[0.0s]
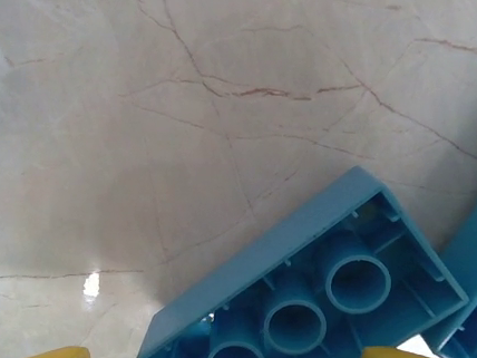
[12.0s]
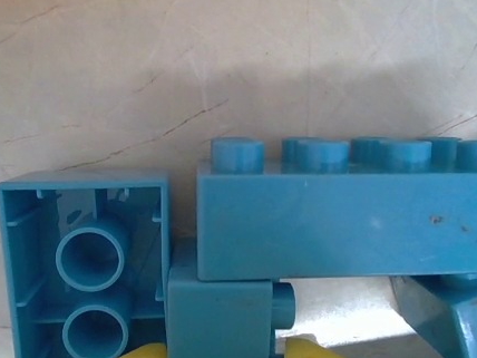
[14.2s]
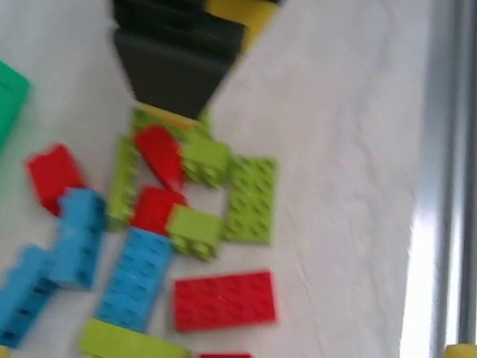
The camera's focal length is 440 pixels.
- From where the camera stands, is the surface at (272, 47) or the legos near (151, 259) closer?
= legos near (151, 259)
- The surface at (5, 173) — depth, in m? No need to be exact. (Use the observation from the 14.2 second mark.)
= 0.34
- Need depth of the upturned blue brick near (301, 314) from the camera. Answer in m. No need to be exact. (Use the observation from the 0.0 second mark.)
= 0.09
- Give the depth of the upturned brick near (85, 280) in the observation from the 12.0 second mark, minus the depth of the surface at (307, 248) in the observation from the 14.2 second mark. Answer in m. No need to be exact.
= -0.21
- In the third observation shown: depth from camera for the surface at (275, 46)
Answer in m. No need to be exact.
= 0.38
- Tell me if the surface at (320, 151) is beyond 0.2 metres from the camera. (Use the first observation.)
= No
